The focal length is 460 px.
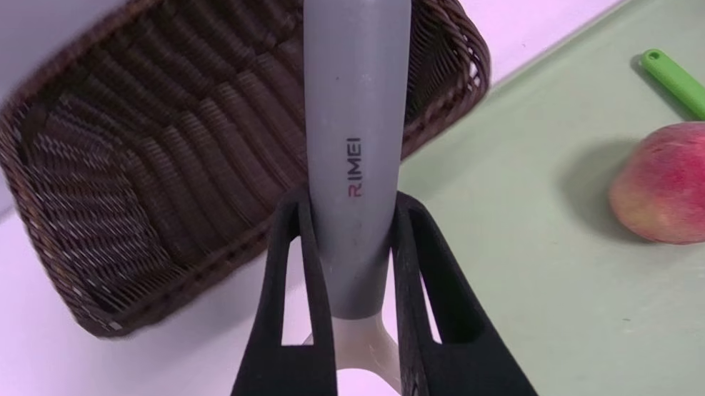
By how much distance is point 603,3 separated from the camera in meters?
0.366

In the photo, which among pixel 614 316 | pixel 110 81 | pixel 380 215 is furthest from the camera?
pixel 110 81

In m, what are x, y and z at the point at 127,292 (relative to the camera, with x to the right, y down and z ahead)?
(-0.154, 0.065, 0.301)

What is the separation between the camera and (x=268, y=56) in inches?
15.48

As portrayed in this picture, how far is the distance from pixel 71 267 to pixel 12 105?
0.420ft

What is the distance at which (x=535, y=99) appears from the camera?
1.171 ft

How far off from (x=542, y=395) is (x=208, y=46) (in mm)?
351

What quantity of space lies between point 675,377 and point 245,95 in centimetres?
36.7

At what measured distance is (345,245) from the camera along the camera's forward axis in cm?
14.3

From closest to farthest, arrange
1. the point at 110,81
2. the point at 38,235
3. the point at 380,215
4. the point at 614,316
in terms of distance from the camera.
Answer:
the point at 380,215 → the point at 38,235 → the point at 614,316 → the point at 110,81

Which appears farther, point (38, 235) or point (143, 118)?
point (143, 118)

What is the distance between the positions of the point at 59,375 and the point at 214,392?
15.1 centimetres

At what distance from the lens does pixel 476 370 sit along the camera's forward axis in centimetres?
9.3

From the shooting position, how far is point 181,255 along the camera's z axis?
0.368 meters

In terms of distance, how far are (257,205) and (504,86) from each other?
210 millimetres

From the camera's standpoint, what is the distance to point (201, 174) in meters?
0.382

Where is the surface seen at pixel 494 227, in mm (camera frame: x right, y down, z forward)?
(101, 21, 340)

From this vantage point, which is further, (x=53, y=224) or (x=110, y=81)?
(x=110, y=81)

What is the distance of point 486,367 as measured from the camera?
94 mm

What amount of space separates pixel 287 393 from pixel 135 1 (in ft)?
1.017

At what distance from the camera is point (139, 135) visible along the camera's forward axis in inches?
15.34

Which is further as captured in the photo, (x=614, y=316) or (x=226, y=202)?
(x=226, y=202)

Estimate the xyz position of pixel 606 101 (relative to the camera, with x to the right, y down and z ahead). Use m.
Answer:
(0.181, -0.069, 0.347)
